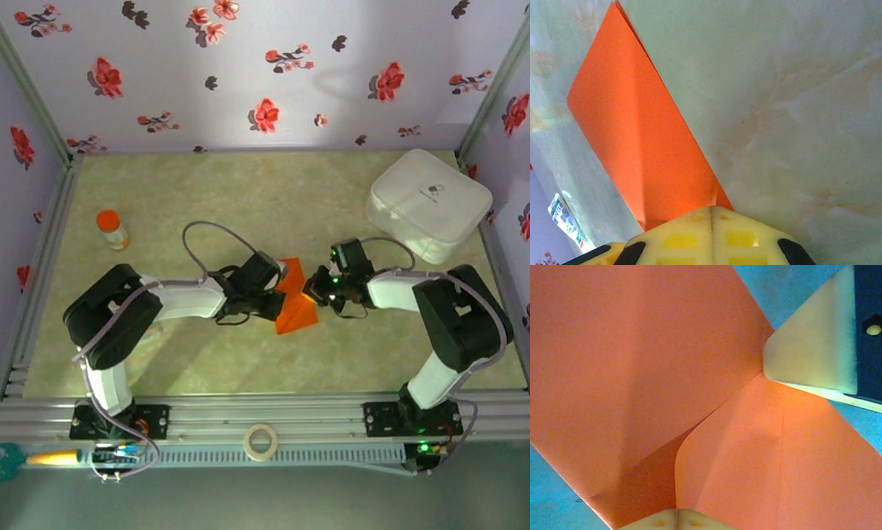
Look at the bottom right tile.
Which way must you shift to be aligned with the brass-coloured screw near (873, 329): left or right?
Right.
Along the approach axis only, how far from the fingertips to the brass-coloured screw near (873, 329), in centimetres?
0.6 cm.
